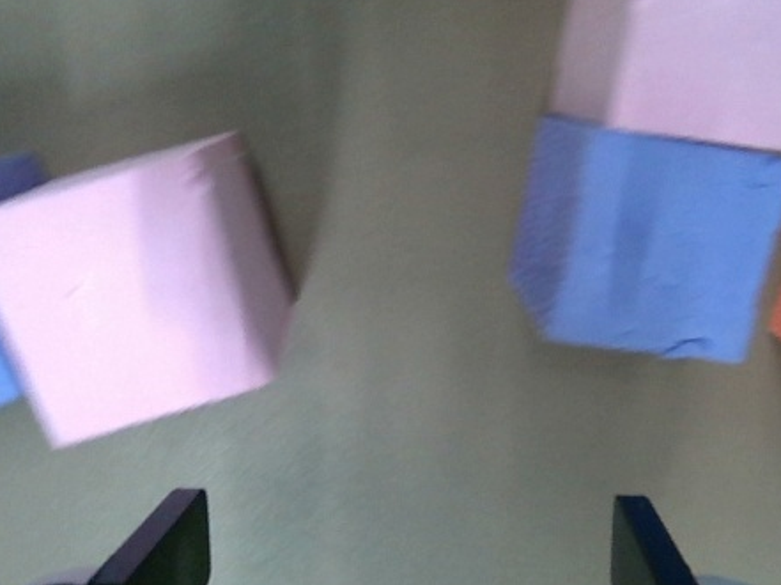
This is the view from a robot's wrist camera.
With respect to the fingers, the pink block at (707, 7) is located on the right.
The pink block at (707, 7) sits 170 mm from the camera.
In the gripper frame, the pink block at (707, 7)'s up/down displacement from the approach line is 127 mm up.
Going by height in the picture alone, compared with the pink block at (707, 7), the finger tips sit lower.
